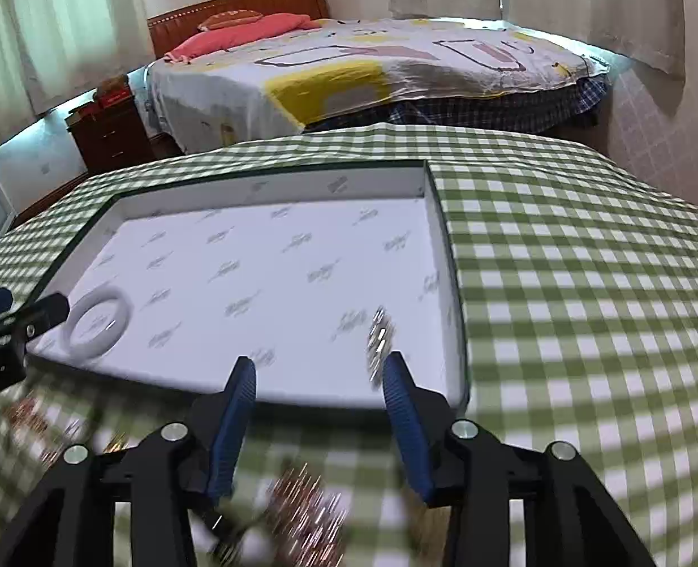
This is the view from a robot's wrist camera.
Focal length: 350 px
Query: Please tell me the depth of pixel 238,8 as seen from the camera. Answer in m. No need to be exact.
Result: Around 1.81 metres
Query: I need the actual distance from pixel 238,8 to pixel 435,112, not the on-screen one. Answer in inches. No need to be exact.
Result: Around 88 inches
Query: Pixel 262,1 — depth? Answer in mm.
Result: Around 1873 millimetres
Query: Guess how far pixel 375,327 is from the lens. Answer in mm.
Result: Around 200 millimetres
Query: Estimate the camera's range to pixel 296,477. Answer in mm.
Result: Around 143 millimetres
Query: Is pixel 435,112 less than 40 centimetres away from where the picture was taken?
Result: No
